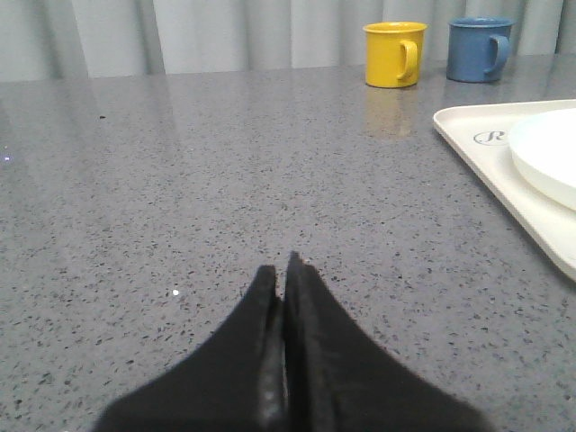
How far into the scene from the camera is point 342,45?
682 mm

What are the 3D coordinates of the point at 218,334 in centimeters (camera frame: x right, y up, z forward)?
(-1.3, -2.6, 8.2)

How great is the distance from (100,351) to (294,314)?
0.13 meters

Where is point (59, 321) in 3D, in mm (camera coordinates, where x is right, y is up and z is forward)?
(-108, -59, 209)

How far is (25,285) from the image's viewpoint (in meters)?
0.23

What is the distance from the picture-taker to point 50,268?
248 millimetres

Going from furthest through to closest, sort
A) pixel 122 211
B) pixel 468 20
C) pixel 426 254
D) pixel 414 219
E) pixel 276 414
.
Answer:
pixel 468 20 > pixel 122 211 > pixel 414 219 > pixel 426 254 > pixel 276 414

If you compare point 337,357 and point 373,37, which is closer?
point 337,357

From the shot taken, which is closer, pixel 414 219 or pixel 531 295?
pixel 531 295

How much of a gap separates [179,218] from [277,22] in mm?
467

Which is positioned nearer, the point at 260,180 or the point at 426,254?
the point at 426,254

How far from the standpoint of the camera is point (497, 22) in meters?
0.56

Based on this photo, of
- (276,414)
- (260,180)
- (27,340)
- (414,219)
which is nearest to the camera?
(276,414)

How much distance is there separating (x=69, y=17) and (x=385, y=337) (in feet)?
2.23

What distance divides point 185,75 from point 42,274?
49.1cm

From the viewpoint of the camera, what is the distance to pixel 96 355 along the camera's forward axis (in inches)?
7.48

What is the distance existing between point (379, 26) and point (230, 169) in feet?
1.09

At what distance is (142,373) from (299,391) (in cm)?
12.0

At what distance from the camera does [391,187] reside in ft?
1.03

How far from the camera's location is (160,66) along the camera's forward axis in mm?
696

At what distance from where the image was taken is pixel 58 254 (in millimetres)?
261

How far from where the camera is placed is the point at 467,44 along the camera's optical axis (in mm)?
538

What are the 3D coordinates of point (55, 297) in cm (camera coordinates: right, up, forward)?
(-11.8, -5.1, 22.6)
